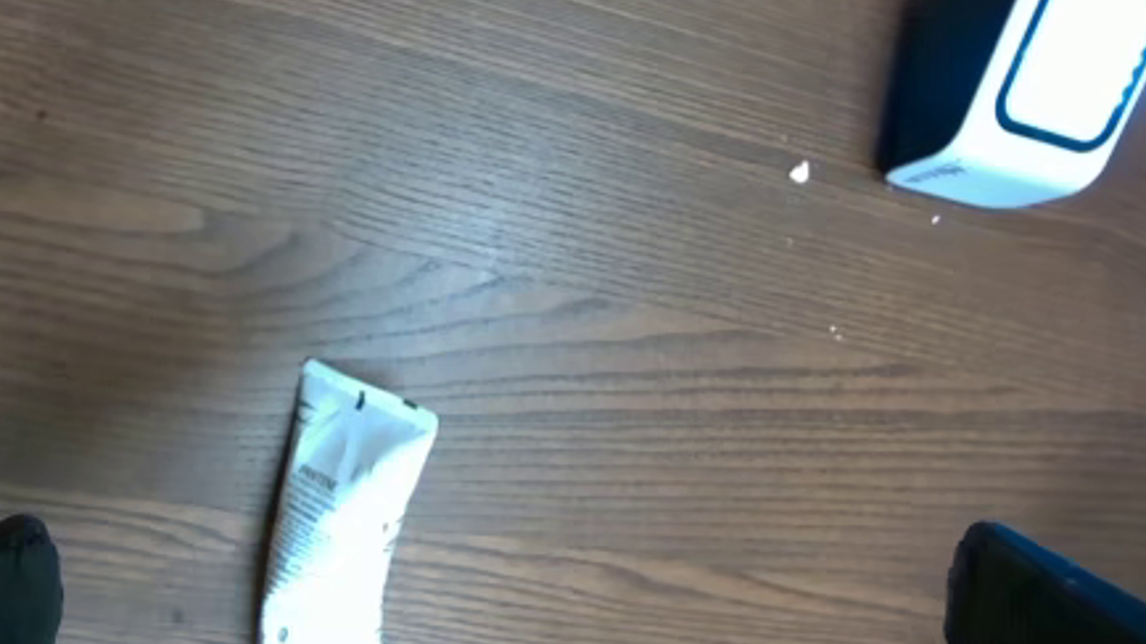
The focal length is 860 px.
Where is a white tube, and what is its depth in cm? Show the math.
Pixel: (363, 431)
Edge pixels: (273, 545), (390, 567)
Size in the image = √((390 - 273)² + (567 - 545)²) = 119 px
True size ≈ 4.7 cm
Depth = focal length × true size / size in the image = 860 × 4.7 / 119 = 34.0 cm
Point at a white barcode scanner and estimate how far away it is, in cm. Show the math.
Pixel: (1031, 48)
Edge pixels: (916, 16), (1128, 118)
Size in the image = √((1128 - 916)² + (118 - 16)²) = 235 px
True size ≈ 10.9 cm
Depth = focal length × true size / size in the image = 860 × 10.9 / 235 = 39.9 cm
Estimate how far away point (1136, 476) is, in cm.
51.0
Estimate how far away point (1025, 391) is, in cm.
48.4
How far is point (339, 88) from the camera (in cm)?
37.2
